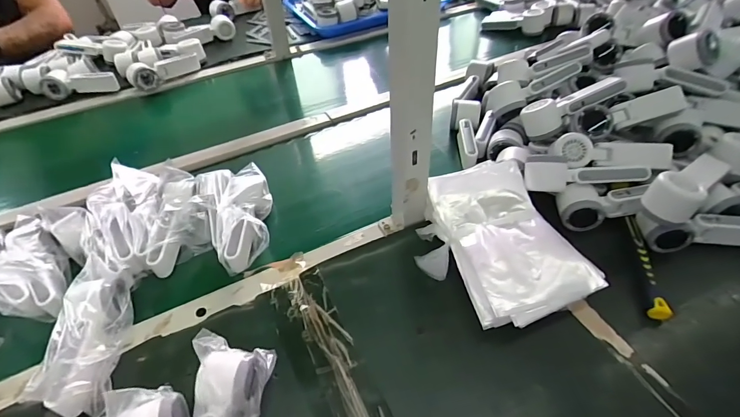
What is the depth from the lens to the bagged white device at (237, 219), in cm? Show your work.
Opposite edges: (204, 172), (246, 269)
Physical size across the line of sight ~ 16.5 cm
Size in the image = sqrt((246 - 204)**2 + (269 - 172)**2) = 106 px
Focal length ~ 390 px
Distance from the camera = focal length * physical size / size in the image = 390 * 16.5 / 106 = 60.7 cm
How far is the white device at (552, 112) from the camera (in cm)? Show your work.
Opposite edges: (522, 123), (626, 87)
Physical size across the line of sight ~ 18.5 cm
Size in the image = sqrt((626 - 522)**2 + (123 - 87)**2) = 110 px
Distance from the camera = focal length * physical size / size in the image = 390 * 18.5 / 110 = 65.6 cm
